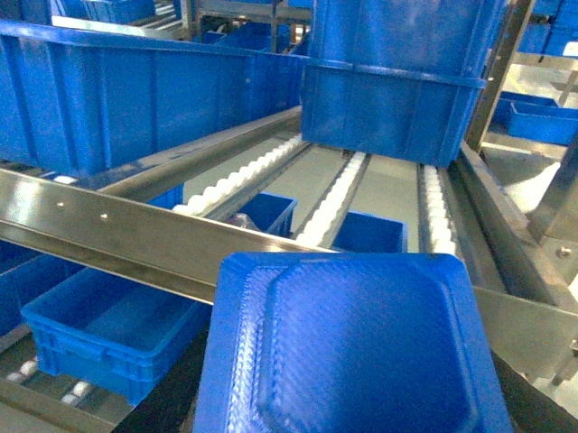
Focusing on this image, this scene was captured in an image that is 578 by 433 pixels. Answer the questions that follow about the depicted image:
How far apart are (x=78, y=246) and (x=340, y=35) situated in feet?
1.911

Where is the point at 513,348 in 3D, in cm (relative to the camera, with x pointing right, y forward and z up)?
(18.6, 31.1, -10.6)

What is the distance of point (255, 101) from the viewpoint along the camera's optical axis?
859 mm

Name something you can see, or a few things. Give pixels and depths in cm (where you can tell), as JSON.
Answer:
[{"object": "roller tracks", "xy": [340, 194], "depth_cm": 54.6}, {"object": "blue bin", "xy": [108, 334]}, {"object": "large blue crate", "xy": [401, 81], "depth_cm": 68.8}]

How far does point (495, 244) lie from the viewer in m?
0.467

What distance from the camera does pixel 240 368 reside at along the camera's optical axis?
0.063 meters

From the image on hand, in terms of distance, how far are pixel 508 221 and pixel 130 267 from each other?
449mm

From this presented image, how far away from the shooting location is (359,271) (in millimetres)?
69

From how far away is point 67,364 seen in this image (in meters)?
0.770

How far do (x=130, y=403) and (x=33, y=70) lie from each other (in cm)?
64.5

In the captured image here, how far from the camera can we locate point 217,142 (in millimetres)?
625

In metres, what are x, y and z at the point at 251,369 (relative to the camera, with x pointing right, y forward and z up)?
(-0.008, 0.063, -0.025)

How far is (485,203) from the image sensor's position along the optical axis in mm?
557

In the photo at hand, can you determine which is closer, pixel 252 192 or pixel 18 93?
pixel 18 93

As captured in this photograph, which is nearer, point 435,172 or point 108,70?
point 108,70

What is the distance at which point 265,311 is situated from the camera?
6.5cm

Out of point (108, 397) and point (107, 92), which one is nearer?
point (107, 92)
